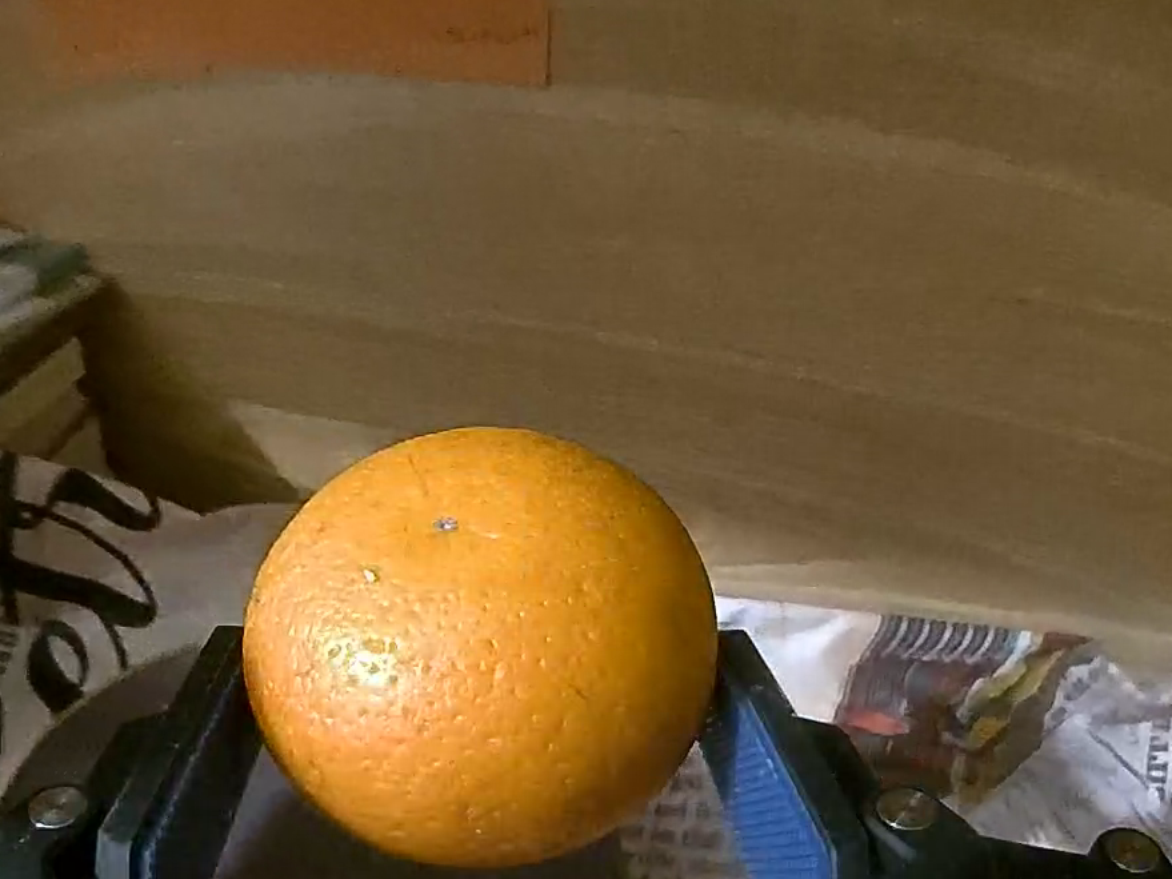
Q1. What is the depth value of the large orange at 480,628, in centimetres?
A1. 8.6

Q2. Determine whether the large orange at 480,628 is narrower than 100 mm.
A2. Yes.

